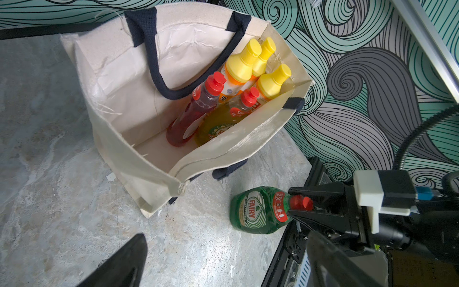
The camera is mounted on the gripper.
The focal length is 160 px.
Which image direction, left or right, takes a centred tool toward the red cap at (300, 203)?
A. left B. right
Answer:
B
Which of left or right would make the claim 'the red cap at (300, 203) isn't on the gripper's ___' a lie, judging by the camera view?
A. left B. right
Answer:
B
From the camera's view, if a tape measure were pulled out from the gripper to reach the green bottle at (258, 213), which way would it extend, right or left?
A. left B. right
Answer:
B
